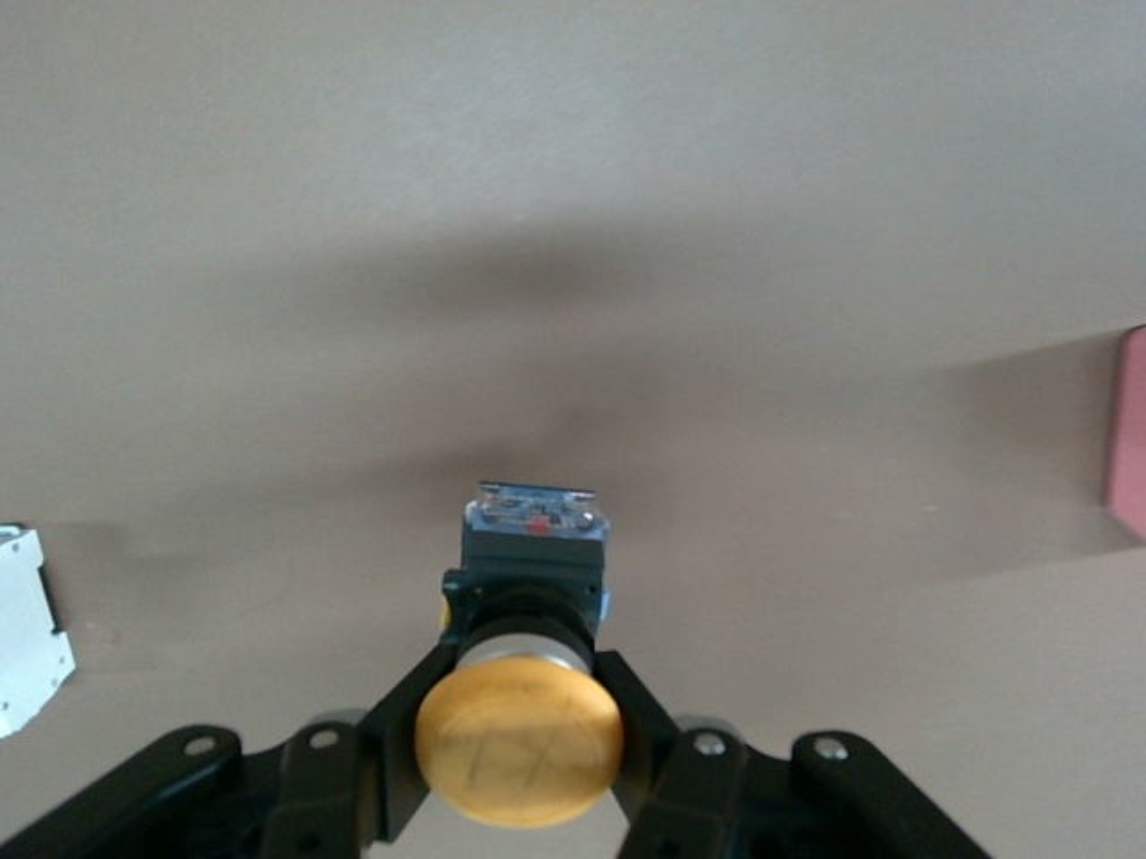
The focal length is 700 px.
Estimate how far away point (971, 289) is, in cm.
29.3
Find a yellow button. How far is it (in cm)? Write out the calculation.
Position in the image: (520, 741)
Edge pixels: (416, 742), (622, 742)
Span in pixels = 622 − 416 = 206 px
Real span ≈ 3.6 cm
Distance from the camera = focal length × real span ÷ span in pixels = 700 × 3.6 ÷ 206 = 12.2 cm
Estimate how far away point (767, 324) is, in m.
0.291
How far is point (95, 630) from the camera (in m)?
0.312
